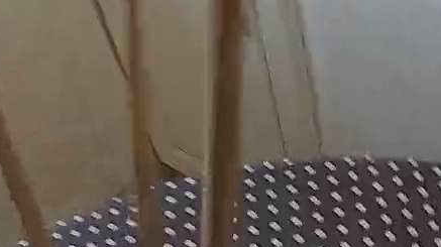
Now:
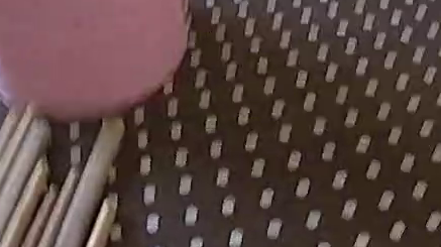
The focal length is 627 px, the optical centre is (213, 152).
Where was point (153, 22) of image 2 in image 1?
out of view
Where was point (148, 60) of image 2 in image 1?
out of view
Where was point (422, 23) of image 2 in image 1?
out of view
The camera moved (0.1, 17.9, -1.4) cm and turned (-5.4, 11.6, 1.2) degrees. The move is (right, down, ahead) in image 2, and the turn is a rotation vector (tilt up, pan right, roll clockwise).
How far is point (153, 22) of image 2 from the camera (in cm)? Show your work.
Same point in image 1: out of view, so can't triangulate
Estimated depth: about 21.6 cm
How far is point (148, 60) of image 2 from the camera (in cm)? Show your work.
Same point in image 1: out of view, so can't triangulate
Estimated depth: about 22.3 cm
